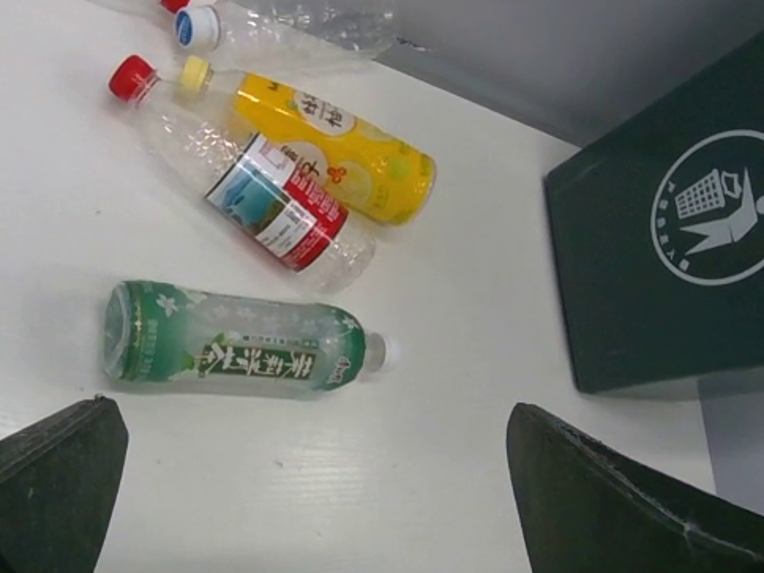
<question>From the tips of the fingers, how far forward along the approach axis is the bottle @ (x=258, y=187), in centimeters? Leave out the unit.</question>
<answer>31.1</answer>
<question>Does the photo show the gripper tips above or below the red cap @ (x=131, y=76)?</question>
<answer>below</answer>
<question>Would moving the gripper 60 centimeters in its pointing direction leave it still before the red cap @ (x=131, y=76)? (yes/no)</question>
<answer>no</answer>
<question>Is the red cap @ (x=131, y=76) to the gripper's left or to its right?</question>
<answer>left</answer>
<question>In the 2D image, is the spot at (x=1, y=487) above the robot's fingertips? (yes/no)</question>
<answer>no</answer>
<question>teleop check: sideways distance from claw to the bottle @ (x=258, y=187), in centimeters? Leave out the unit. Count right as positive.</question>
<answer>-5.4</answer>
